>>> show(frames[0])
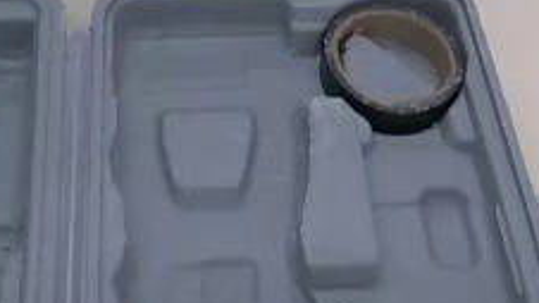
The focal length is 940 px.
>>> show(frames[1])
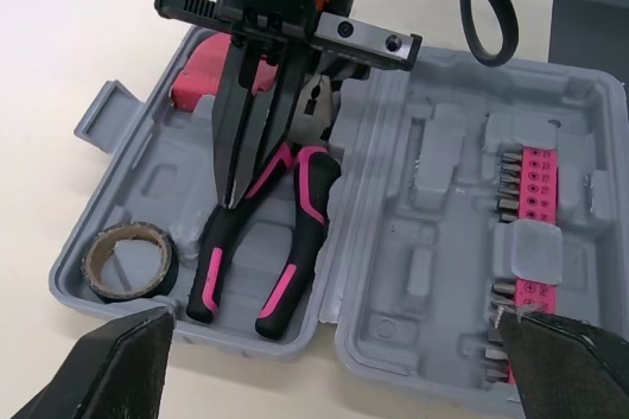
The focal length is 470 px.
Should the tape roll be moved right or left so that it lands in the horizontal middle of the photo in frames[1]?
right

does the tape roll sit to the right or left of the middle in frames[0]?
right

